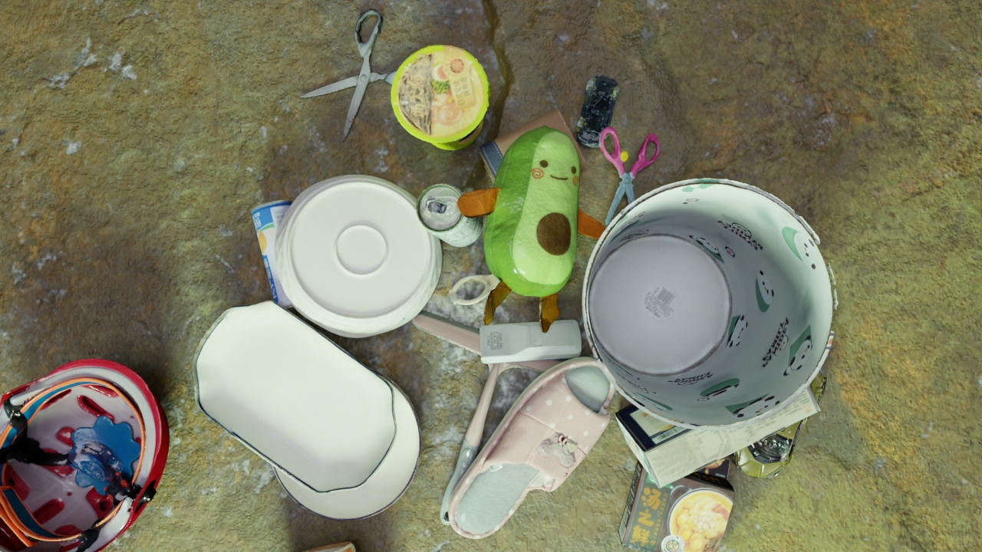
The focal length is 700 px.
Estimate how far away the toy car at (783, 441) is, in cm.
85.3
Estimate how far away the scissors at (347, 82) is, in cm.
91.4
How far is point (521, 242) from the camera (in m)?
0.76
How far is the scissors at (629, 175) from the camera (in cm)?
87.8
